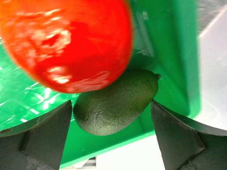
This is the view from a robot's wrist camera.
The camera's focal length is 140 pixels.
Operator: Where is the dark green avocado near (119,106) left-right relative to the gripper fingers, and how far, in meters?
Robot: 0.007 metres right
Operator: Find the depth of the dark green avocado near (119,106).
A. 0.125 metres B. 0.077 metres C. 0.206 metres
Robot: A
